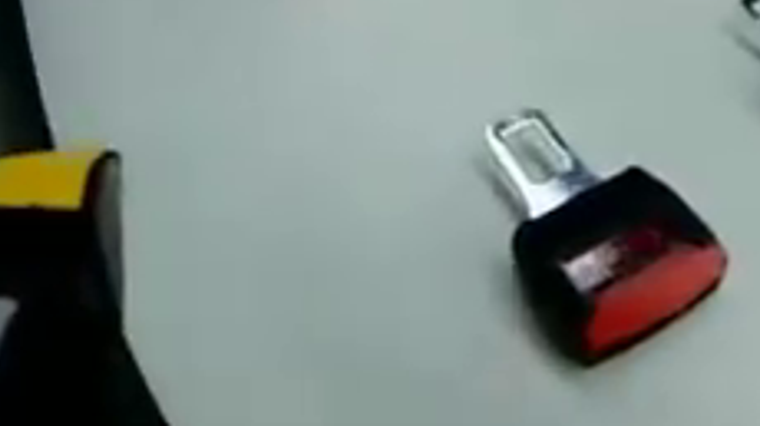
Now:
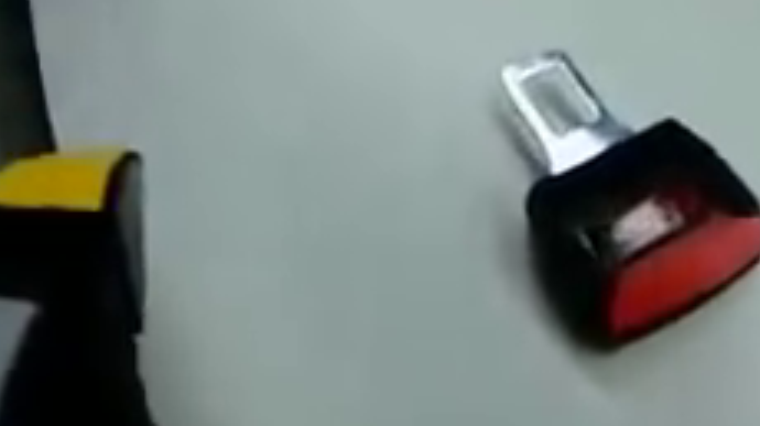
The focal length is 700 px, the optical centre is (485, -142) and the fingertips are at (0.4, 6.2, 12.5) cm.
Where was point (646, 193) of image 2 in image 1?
[616, 230]
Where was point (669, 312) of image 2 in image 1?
[640, 332]
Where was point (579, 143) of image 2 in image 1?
[555, 190]
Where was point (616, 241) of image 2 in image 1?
[593, 273]
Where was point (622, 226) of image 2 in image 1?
[599, 259]
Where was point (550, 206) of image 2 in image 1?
[533, 245]
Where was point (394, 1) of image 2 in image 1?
[382, 65]
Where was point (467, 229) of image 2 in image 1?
[455, 269]
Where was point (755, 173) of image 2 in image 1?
[710, 211]
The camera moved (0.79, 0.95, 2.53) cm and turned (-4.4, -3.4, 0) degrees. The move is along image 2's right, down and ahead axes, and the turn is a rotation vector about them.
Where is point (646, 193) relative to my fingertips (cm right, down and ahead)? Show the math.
Match in image 1: (616, 230)
Lens distortion: too large to triangulate
Depth ≈ 14.8 cm
Right of the camera ≈ 3.8 cm
Down from the camera ≈ 7.9 cm
From the fingertips = (right, down, depth) − fingertips = (3.8, 7.9, 14.8) − (0.4, 6.2, 12.5) = (3.4, 1.7, 2.3) cm
Is that point where the fingertips would close? no
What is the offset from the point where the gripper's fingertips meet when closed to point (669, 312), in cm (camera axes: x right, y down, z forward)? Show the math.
Match in image 1: (640, 332)
Lens distortion: too large to triangulate
Depth ≈ 13.7 cm
Right of the camera ≈ 4.4 cm
Down from the camera ≈ 10.8 cm
From the fingertips = (right, down, depth) − fingertips = (4.4, 10.8, 13.7) − (0.4, 6.2, 12.5) = (4.0, 4.6, 1.2) cm
Is that point where the fingertips would close? no
